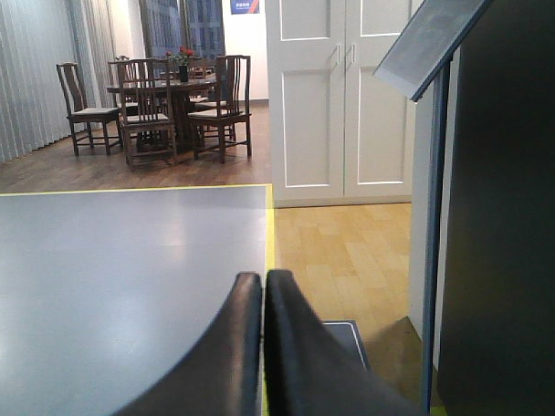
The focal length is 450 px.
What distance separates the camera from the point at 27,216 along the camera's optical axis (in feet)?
9.809

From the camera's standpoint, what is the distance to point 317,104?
8.714 ft

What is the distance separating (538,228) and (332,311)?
109.3cm

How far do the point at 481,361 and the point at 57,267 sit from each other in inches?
75.06

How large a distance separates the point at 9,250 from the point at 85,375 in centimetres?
132.5

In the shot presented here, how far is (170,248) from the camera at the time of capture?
7.904ft

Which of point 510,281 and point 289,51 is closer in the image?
point 510,281

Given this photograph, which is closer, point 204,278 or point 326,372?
point 326,372

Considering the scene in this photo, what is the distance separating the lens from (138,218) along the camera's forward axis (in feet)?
9.426

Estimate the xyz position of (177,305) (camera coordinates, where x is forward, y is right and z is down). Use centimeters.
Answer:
(185.8, -40.7, 39.6)

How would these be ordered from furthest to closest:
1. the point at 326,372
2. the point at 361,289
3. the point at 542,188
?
the point at 361,289
the point at 542,188
the point at 326,372

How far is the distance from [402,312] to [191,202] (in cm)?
177.1

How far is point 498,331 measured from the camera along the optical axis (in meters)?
0.974

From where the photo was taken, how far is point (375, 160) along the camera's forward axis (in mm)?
2829

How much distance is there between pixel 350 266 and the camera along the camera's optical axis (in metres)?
2.158

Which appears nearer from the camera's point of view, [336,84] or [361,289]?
[361,289]

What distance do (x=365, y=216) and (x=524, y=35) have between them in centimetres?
194.3

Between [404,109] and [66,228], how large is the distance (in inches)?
85.33

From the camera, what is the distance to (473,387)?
1.130 metres

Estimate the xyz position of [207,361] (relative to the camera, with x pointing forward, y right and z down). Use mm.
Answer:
(78, -12, 26)

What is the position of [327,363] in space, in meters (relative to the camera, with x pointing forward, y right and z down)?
(0.076, 0.008, 0.026)

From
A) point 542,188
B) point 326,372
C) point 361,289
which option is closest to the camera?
point 326,372

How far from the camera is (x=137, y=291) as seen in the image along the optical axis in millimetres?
1970
